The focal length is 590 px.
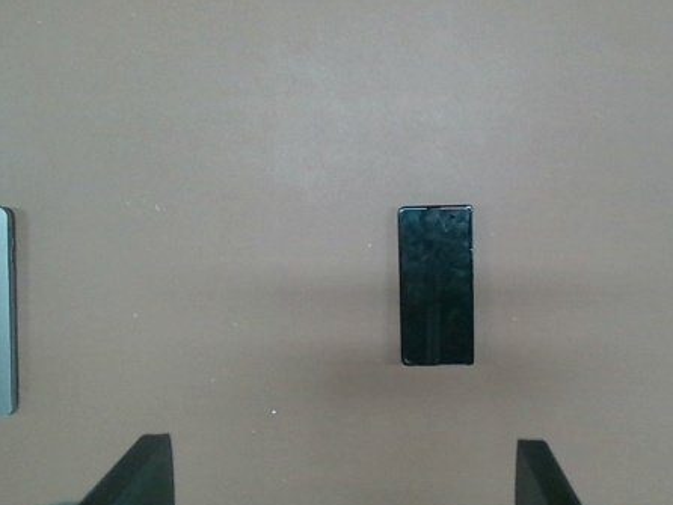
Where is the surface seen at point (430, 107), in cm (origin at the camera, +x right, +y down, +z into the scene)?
(9.1, -13.9, 55.1)

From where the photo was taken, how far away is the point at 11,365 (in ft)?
2.02

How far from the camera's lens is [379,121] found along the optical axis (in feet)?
1.83

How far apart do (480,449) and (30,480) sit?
46.5 centimetres

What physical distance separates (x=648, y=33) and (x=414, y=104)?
232 millimetres

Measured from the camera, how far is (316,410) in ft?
1.96

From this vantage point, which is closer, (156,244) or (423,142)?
(423,142)

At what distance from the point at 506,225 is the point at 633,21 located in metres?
0.23

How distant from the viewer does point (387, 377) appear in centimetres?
58.6

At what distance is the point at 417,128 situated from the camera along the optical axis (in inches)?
21.84

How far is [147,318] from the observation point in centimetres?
60.2

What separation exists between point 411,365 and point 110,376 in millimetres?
303

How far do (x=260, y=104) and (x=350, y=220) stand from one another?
0.14m

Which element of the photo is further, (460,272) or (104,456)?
(104,456)

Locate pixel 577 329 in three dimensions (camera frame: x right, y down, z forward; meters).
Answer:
(0.239, 0.077, 0.561)

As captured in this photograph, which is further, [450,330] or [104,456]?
[104,456]

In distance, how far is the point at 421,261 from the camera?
1.835 feet

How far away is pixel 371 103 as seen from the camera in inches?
21.89

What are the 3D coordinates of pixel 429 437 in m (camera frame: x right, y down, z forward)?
(0.094, 0.188, 0.589)

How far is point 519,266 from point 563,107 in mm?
158

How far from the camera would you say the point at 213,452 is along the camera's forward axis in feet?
2.01
